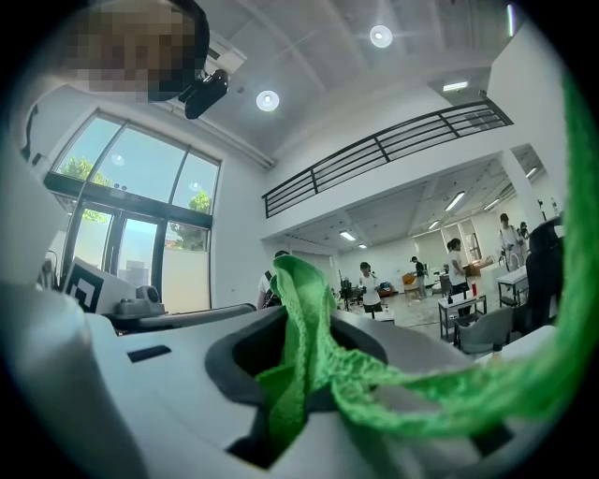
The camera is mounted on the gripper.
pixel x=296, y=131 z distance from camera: 3.3m
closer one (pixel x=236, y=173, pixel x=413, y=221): Pixel x=236, y=173
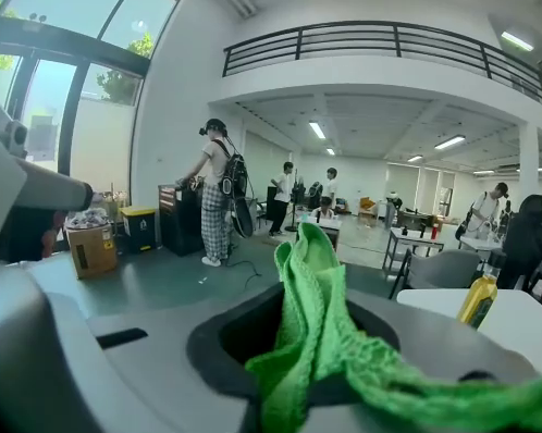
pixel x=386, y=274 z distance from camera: 1.7m
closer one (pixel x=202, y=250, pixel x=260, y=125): Pixel x=202, y=250
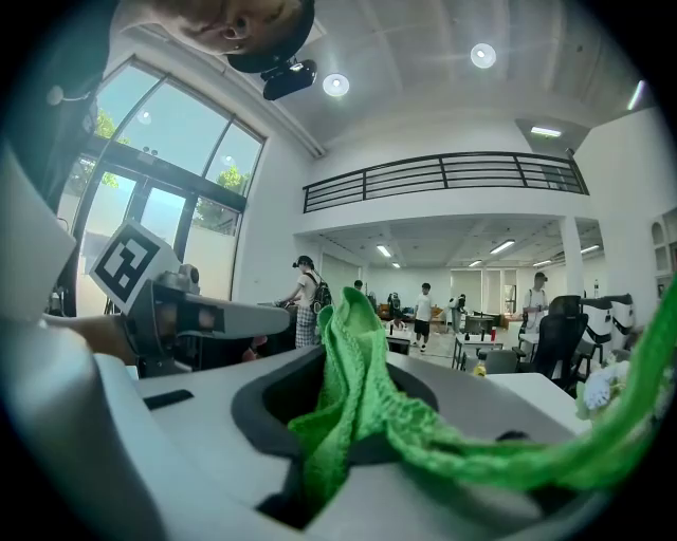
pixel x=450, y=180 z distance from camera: 2.2m
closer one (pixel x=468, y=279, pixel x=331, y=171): Pixel x=331, y=171
